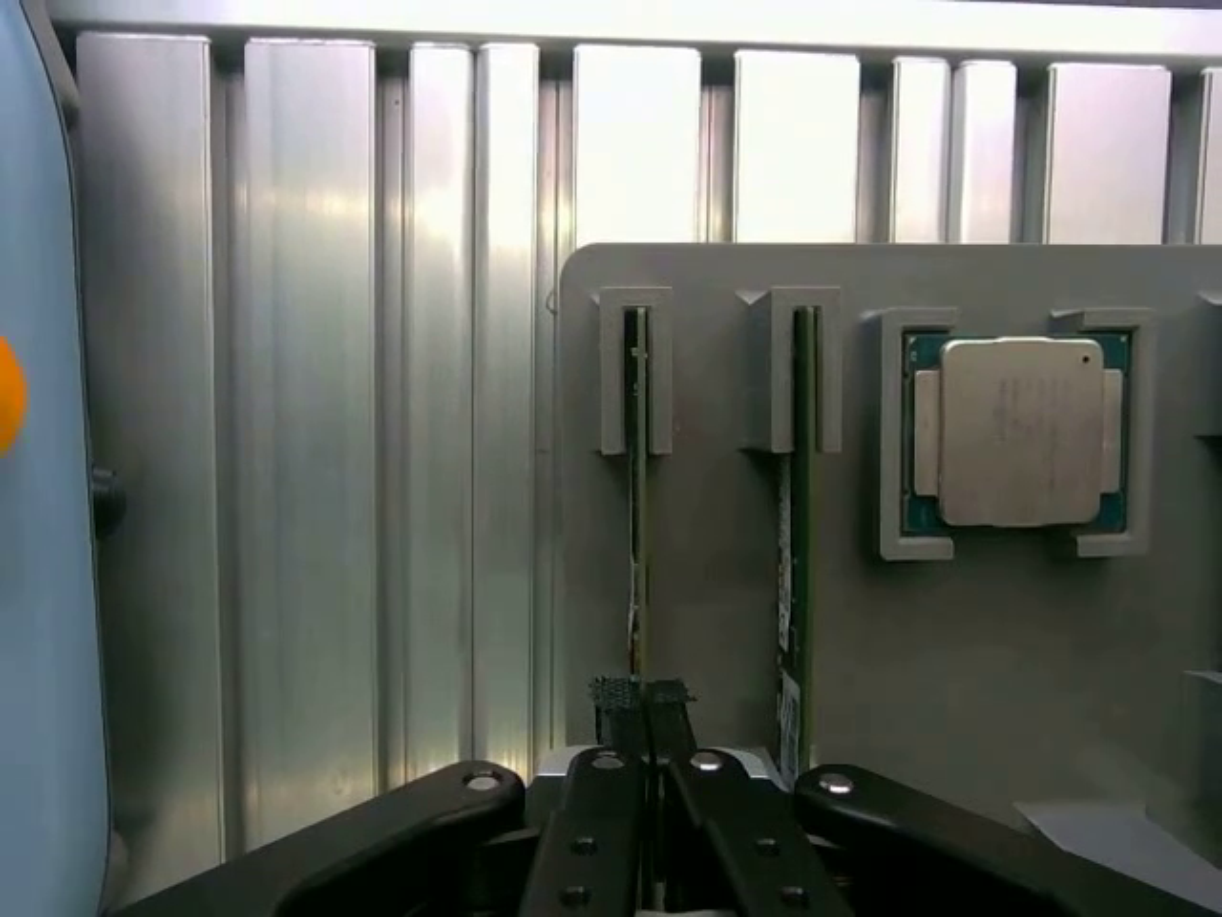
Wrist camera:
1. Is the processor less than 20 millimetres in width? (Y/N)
N
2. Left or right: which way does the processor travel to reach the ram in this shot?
left
